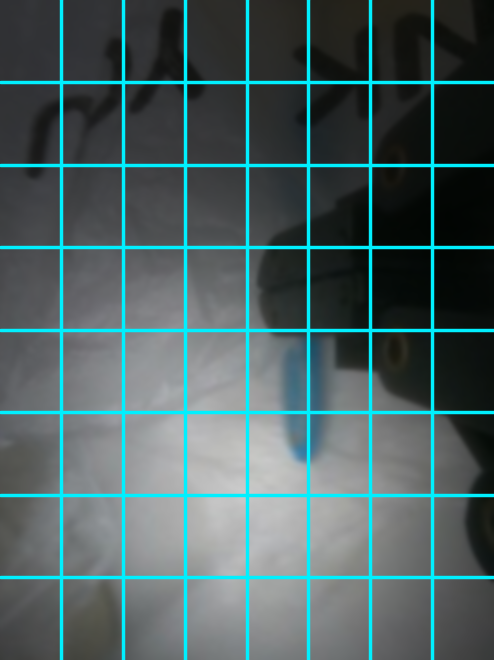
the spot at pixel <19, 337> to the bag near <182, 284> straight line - 104 mm
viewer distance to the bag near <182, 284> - 217 mm
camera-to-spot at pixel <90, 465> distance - 254 mm
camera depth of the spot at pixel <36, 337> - 266 mm
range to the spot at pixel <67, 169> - 248 mm
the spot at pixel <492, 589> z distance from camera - 161 mm
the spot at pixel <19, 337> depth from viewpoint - 273 mm
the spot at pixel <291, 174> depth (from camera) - 187 mm
